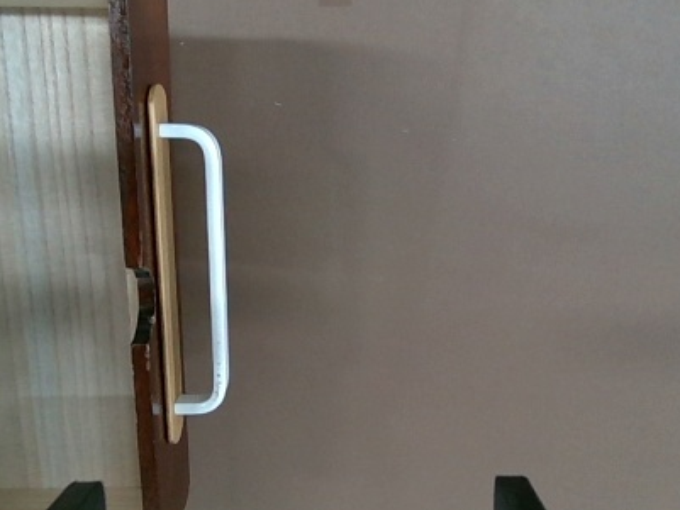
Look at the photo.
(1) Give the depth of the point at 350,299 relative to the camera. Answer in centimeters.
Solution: 52.4 centimeters
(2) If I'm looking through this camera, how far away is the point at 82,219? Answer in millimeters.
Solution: 391 millimeters
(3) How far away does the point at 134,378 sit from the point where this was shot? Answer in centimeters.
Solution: 35.9 centimeters
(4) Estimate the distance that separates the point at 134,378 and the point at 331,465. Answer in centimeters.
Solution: 25.8 centimeters
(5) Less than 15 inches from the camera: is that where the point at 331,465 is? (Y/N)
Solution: N
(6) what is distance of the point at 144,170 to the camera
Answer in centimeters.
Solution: 34.8 centimeters
